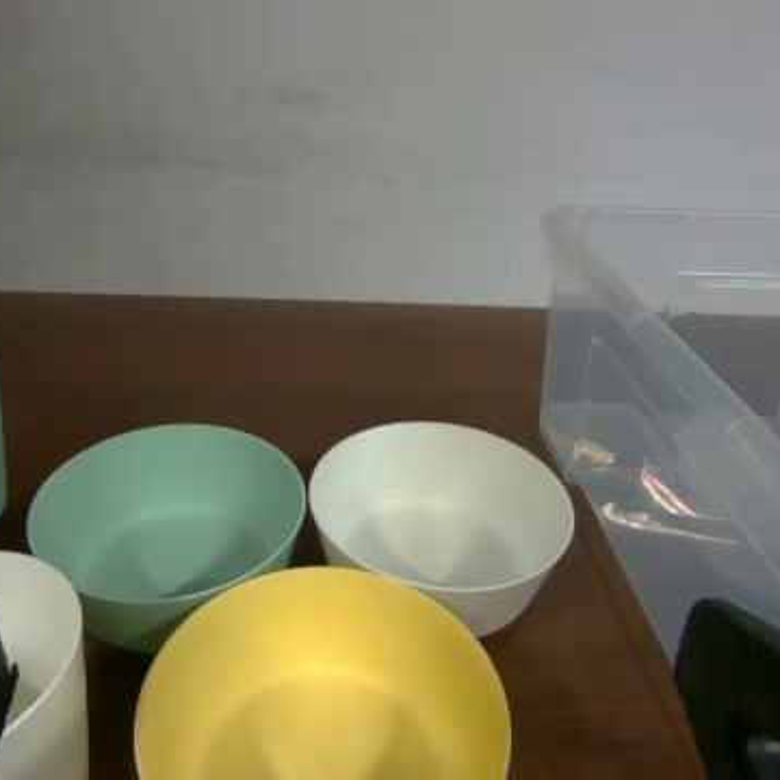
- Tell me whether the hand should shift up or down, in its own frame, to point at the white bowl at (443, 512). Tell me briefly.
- Move down.
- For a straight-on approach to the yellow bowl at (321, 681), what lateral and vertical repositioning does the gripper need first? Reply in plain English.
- 0.4 inches to the left and 6.2 inches down to line up with the yellow bowl at (321, 681).
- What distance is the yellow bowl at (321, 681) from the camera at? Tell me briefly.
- 11.2 inches from the camera.
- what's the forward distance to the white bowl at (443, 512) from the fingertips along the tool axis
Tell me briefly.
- 9.5 inches forward.
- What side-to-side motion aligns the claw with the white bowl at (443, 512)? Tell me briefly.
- 2.0 inches to the right, roughly.
